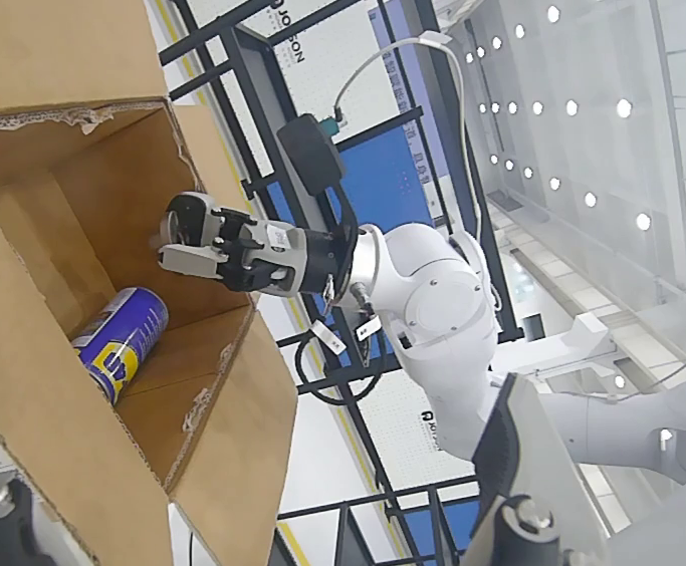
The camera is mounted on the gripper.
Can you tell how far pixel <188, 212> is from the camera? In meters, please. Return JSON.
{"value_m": 0.43}
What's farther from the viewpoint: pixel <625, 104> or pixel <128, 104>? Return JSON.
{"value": "pixel <625, 104>"}
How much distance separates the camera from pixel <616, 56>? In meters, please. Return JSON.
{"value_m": 5.01}
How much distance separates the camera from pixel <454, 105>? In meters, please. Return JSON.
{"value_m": 0.95}
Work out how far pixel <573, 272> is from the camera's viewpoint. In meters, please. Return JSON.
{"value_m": 6.06}
